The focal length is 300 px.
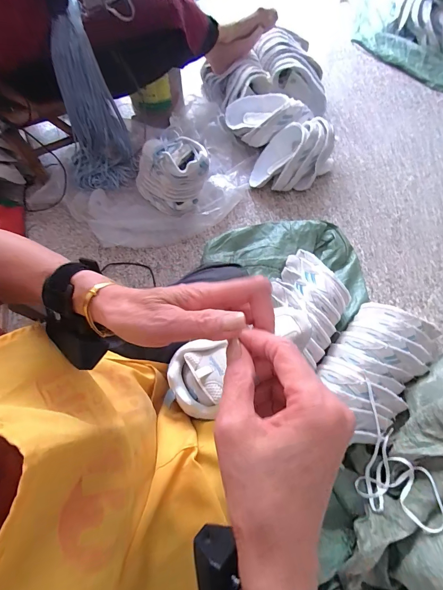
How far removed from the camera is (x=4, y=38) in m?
0.658

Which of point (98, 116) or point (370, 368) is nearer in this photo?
point (370, 368)

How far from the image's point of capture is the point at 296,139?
103.4cm

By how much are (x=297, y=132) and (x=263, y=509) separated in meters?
1.120

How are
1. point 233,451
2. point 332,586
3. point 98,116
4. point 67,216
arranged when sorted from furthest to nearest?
point 67,216 → point 98,116 → point 332,586 → point 233,451

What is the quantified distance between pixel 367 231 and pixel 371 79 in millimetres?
810

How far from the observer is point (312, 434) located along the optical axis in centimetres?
16.1

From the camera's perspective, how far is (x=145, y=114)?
1066 millimetres

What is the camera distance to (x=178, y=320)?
212mm

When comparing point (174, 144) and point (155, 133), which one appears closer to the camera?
point (174, 144)

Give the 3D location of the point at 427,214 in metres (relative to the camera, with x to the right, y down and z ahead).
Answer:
(0.713, -0.281, 1.061)

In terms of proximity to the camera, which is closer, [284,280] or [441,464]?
[441,464]

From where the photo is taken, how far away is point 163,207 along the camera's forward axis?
3.209ft

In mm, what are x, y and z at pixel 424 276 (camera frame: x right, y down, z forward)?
(639, -59, 970)

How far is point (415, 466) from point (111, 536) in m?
0.685

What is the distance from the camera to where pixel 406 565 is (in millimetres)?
621

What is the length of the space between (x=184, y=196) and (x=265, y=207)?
306mm

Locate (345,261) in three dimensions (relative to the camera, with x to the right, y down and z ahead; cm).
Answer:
(38.8, -10.5, 95.5)

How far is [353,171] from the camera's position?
1.120 meters

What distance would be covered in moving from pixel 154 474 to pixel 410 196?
1189 mm

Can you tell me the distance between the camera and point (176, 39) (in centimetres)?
81.3

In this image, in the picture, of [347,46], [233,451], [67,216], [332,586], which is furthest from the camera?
[347,46]

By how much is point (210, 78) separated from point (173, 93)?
22.9cm
